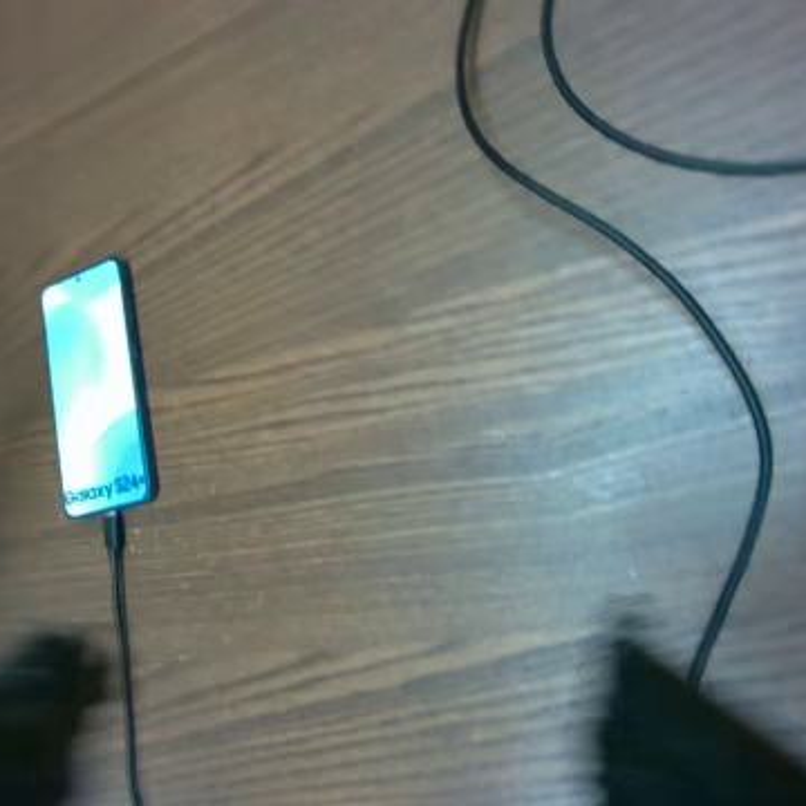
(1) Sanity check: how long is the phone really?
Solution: Approximately 155 mm.
